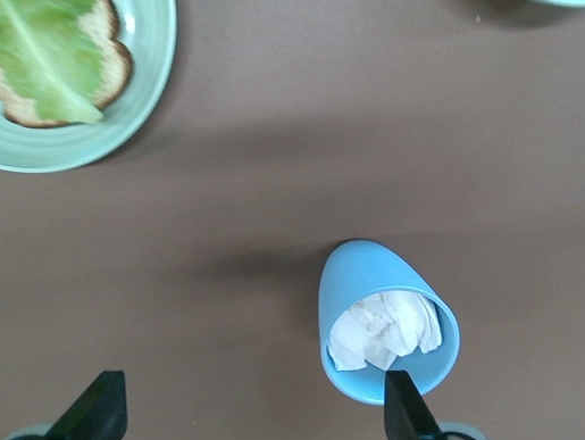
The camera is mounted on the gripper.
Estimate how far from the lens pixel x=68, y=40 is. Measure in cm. 25.9 centimeters
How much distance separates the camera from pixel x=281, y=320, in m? 0.359 meters
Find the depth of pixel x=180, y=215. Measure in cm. 32.7 centimeters
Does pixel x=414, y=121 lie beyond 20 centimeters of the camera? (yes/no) Yes
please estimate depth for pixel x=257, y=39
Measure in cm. 29.1 centimeters
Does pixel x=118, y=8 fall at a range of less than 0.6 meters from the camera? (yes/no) Yes
